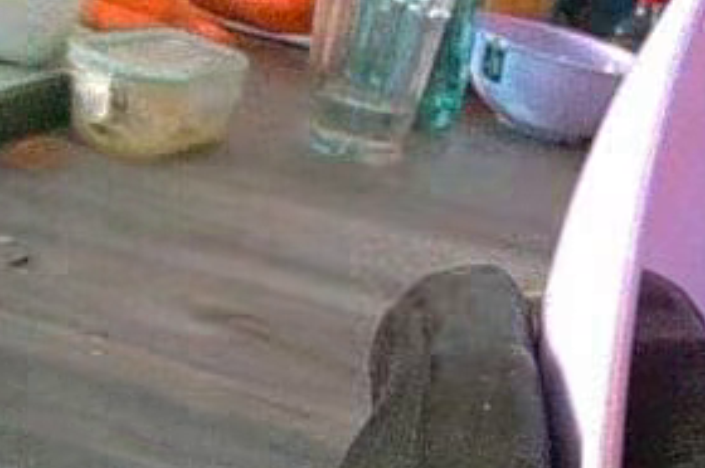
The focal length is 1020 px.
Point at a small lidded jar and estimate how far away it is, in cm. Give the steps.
Position in the image: (157, 89)
Opposite edges: (68, 90), (239, 95)
Apparent size = sqrt((239 - 68)^2 + (95 - 90)^2) = 171 px
Real size ≈ 7.9 cm
Depth = focal length * real size / apparent size = 1020 * 7.9 / 171 = 47.1 cm
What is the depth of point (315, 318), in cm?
37.4
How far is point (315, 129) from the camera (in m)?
0.55
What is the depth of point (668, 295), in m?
0.08
